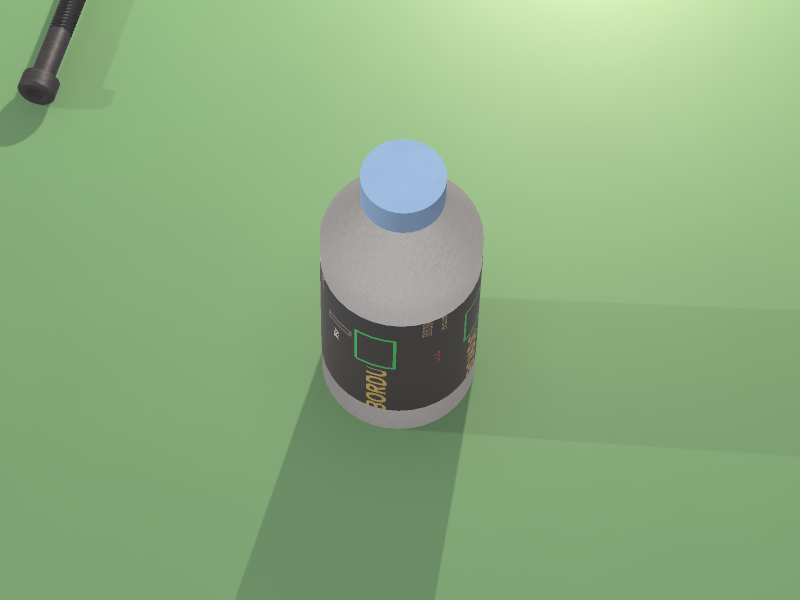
Let me check the distance from the bottle at pixel (400, 289) to the spot at pixel (370, 4).
A. 21 centimetres
B. 84 centimetres
C. 11 centimetres
D. 43 centimetres
A
Looking at this photo, what's the depth of the spot at pixel (261, 341)?
A. 117 centimetres
B. 16 centimetres
C. 61 centimetres
D. 32 centimetres
A
Let me know the depth of the spot at pixel (357, 68).
A. 42 centimetres
B. 124 centimetres
C. 25 centimetres
D. 72 centimetres
B
What is the distance between the camera and the bottle at pixel (400, 289)?
A. 67 centimetres
B. 42 centimetres
C. 107 centimetres
C
